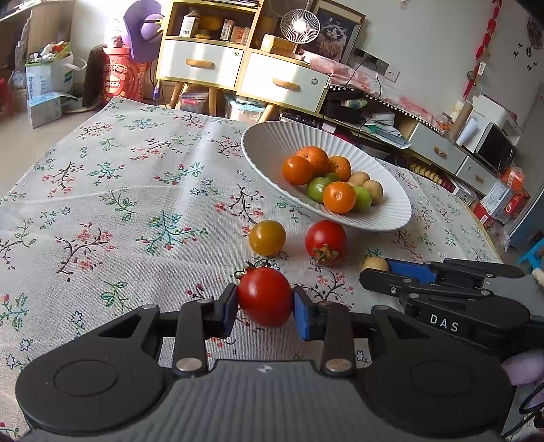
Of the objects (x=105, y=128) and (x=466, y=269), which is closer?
(x=466, y=269)

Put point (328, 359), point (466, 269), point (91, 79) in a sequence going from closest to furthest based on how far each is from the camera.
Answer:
1. point (328, 359)
2. point (466, 269)
3. point (91, 79)

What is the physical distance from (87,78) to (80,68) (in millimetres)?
230

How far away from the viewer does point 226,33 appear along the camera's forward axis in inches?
35.74

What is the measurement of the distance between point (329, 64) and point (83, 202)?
45.15 inches

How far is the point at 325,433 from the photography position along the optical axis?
0.038 m

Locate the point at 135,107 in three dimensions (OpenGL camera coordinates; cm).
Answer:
(-21.4, 20.8, -34.4)

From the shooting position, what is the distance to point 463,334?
99 millimetres

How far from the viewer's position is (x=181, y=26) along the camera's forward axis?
0.794 metres

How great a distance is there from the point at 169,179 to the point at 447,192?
57.5cm

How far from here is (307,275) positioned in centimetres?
20.5

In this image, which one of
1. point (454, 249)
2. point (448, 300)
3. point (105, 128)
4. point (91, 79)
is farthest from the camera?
point (91, 79)

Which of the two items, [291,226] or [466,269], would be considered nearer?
[466,269]

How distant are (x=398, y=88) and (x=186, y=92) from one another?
120.3cm

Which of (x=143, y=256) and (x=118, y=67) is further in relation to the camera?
(x=118, y=67)

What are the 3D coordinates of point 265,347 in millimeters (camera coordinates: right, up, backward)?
(0, -74, -153)

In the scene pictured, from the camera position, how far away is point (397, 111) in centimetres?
114.0

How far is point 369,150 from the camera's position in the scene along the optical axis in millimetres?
1225

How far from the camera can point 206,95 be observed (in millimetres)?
1054

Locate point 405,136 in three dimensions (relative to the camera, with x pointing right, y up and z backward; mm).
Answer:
(766, 522, -1147)

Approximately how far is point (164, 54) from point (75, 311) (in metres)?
1.148

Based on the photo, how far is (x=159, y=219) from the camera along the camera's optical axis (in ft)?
0.664

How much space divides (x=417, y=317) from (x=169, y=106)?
1300 mm
